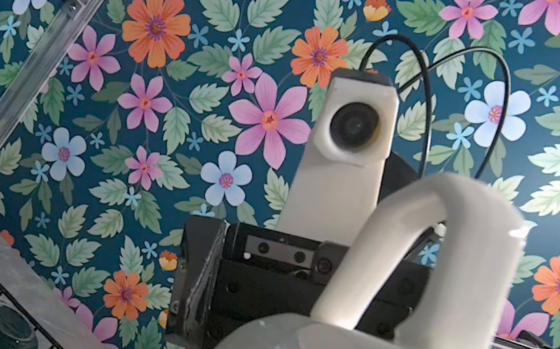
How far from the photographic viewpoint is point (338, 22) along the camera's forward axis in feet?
2.669

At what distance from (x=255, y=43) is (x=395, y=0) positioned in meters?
0.220

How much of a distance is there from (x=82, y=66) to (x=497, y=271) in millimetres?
852

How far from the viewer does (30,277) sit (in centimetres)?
70.7

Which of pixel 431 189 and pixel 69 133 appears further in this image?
pixel 69 133

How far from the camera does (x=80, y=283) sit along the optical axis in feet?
2.602

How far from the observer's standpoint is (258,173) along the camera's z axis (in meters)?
0.799

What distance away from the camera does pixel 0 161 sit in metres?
0.810

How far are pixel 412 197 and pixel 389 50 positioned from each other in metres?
0.723

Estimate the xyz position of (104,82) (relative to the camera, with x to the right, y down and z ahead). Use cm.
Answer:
(-31.7, -15.0, 81.6)

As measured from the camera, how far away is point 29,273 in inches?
27.88

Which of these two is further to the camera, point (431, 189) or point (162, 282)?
point (162, 282)

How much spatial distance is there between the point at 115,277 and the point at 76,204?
14.5cm

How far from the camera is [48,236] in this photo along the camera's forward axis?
799 millimetres

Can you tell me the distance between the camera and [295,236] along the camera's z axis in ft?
0.842

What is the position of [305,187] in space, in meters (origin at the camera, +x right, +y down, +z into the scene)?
(0.011, 0.009, 0.257)

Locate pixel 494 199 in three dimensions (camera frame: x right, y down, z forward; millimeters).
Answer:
(40, 6, 97)

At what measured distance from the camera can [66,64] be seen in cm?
81.9

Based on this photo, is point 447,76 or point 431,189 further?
point 447,76

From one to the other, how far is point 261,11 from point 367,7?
0.538ft

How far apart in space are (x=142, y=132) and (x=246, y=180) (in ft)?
0.665
